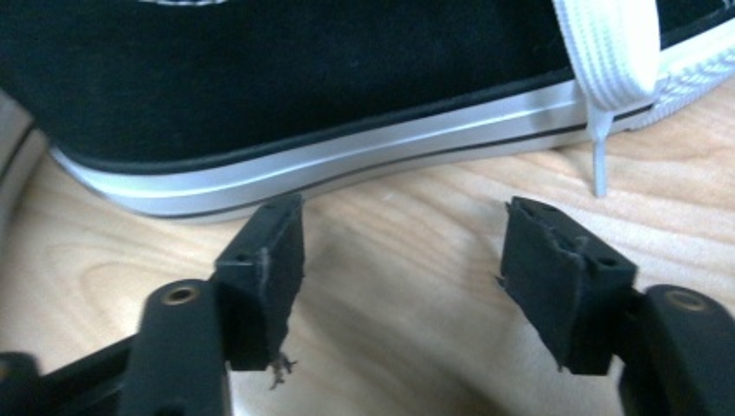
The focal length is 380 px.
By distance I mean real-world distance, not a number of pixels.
The distance separating point (106, 149) and point (539, 193) is roughly 12 cm.
The distance between the lens and point (539, 193) is 12 cm.
Point (106, 149) has a depth from the camera of 8 cm.
Looking through the camera, point (529, 236) is about 8 cm away.
From the lens, point (278, 155) is about 9 cm away.
Of point (723, 198) and point (510, 25), the more distant from the viewpoint is point (723, 198).
Looking through the camera, point (290, 148) is about 9 cm away.
